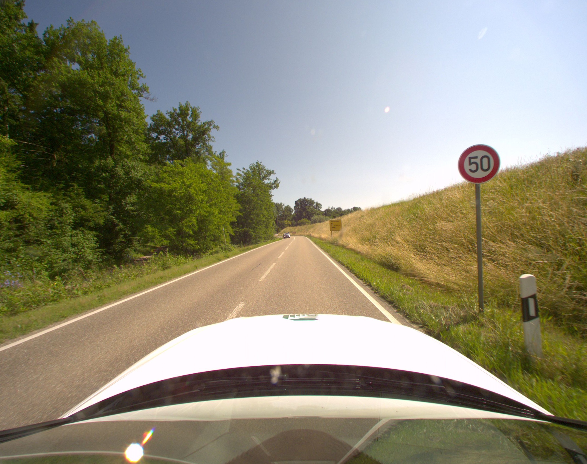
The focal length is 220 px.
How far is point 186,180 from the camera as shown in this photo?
15365mm

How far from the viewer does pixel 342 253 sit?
1252 centimetres

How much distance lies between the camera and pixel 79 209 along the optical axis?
18658 millimetres

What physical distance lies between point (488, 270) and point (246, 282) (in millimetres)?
6188

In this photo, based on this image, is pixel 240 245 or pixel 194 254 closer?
pixel 194 254

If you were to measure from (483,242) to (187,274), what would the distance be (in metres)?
10.2

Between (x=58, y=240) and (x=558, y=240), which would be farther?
(x=58, y=240)

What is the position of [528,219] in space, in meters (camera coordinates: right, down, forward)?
(6.30, -0.30, 5.98)

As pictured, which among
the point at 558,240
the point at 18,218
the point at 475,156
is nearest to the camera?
the point at 475,156

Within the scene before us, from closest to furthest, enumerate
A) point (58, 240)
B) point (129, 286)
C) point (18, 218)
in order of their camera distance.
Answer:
point (129, 286), point (18, 218), point (58, 240)

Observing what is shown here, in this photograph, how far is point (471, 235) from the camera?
748cm

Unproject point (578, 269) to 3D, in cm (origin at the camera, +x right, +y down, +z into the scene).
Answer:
(522, 70, 408)

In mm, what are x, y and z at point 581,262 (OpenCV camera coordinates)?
(5450, 592, 4215)

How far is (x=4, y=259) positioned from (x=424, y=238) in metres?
22.3

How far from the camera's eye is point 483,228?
7.07 metres

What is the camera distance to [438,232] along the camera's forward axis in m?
9.07

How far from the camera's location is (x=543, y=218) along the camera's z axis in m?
4.72

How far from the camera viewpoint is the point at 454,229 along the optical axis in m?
8.49

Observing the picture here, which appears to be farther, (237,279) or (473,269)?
(237,279)

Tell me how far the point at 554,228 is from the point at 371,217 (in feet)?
60.5

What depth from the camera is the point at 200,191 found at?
54.8 ft

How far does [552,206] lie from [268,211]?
40453 millimetres

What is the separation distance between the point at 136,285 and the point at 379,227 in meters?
14.0
